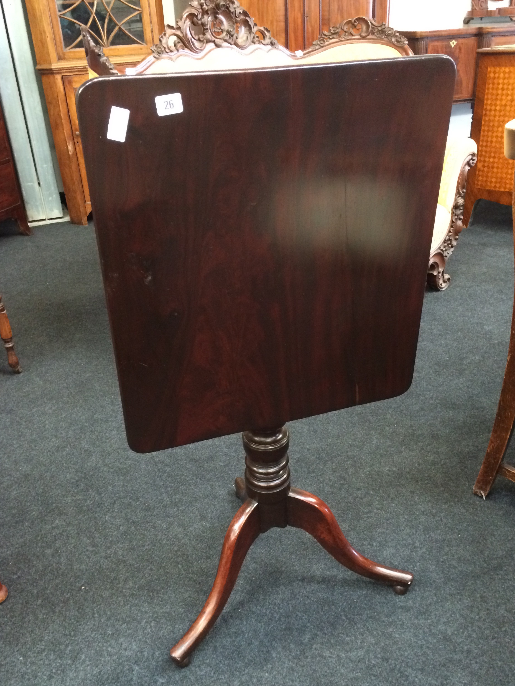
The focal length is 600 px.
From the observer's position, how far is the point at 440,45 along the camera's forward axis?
327 centimetres

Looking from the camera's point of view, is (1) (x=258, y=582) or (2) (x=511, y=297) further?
(2) (x=511, y=297)

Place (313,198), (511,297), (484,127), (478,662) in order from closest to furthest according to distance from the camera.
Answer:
(313,198)
(478,662)
(511,297)
(484,127)

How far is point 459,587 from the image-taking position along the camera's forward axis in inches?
46.6

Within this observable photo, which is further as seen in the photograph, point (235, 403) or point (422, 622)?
point (422, 622)

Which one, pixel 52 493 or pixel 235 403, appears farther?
pixel 52 493

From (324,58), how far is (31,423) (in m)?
1.59

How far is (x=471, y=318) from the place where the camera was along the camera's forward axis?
2269 millimetres

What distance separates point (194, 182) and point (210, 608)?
2.51 ft

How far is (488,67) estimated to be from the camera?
2977 millimetres

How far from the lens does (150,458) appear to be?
1.58m

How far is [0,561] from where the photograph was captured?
4.22 feet

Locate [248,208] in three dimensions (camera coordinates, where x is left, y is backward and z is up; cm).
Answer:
(1, -73, 16)

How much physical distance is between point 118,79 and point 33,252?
2.82 m

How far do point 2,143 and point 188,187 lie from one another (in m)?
3.01

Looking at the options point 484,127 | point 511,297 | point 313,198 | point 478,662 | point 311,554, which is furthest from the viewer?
point 484,127

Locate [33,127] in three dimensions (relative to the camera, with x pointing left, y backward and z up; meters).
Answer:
(1.33, -3.55, 1.28)

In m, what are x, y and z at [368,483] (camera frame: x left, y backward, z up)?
(-0.27, -1.47, -0.35)

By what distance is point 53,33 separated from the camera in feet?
10.6

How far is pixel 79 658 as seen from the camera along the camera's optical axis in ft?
3.52

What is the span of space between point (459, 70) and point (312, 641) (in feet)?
10.7

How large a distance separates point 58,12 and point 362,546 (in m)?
3.19

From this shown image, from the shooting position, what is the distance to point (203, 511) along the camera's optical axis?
1.41 metres
